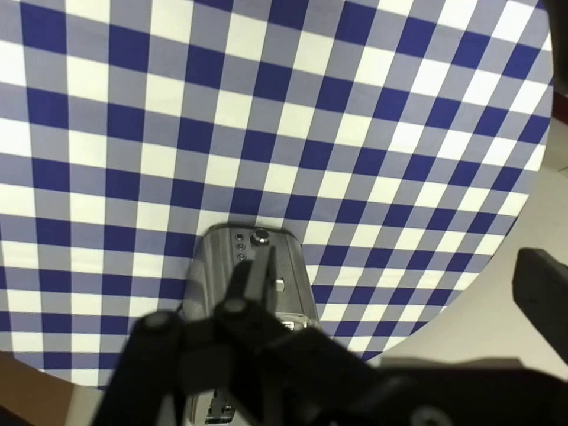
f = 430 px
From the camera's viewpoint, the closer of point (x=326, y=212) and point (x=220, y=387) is point (x=220, y=387).
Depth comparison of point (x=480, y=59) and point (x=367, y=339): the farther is point (x=367, y=339).
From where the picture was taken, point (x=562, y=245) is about 96.1 cm away.
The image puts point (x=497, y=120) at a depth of 60.7 cm.
